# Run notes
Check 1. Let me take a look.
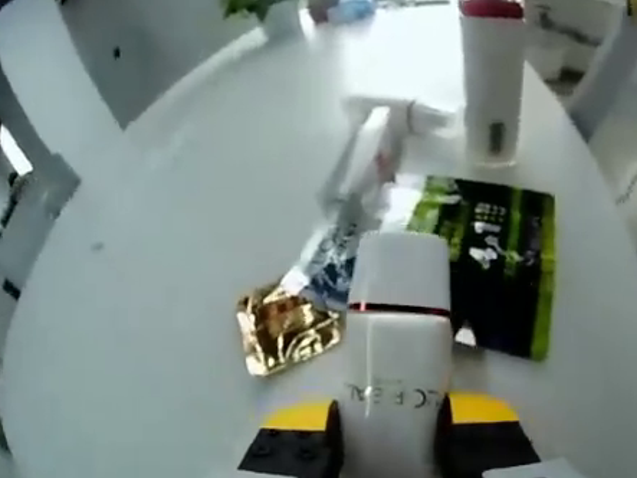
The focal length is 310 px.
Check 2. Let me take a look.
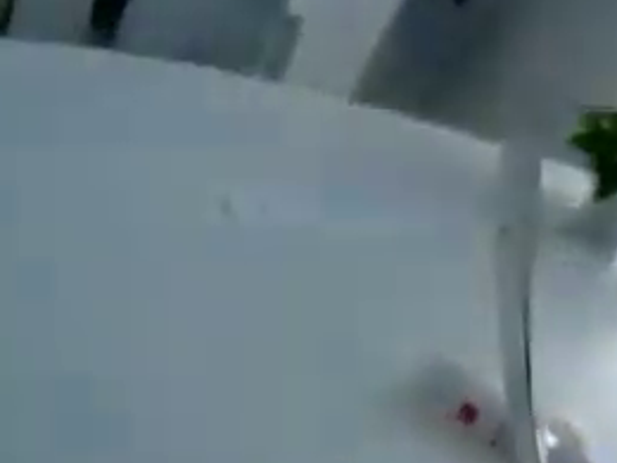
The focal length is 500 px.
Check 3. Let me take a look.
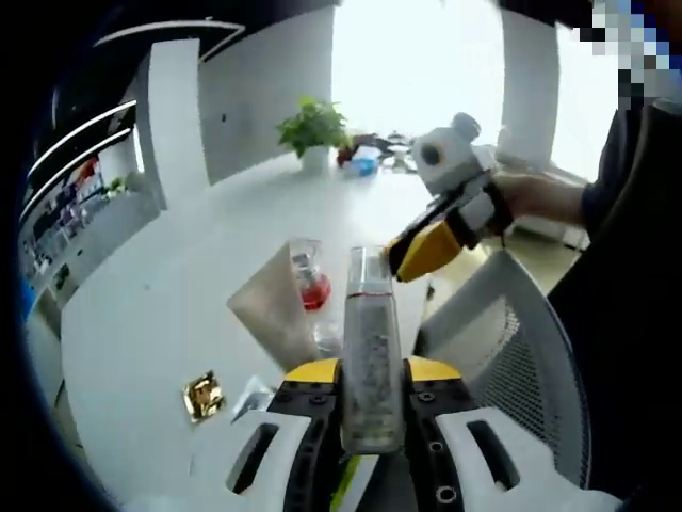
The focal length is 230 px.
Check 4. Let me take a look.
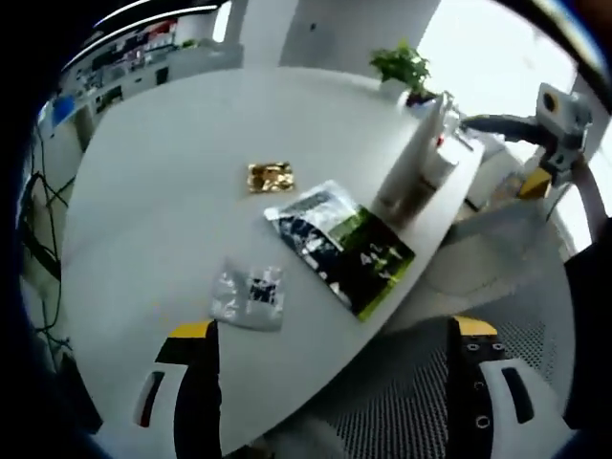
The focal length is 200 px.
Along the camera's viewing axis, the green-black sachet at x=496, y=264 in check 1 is 0.15 m out.
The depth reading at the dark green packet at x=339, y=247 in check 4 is 0.22 m.
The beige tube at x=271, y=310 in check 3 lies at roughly 0.13 m from the camera.
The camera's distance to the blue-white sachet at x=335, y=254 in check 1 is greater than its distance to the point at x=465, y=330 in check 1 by 0.06 m.
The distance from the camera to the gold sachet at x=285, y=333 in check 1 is 0.17 m.
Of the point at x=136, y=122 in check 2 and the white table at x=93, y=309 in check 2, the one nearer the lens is the white table at x=93, y=309 in check 2.
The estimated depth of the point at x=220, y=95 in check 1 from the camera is 0.57 m.
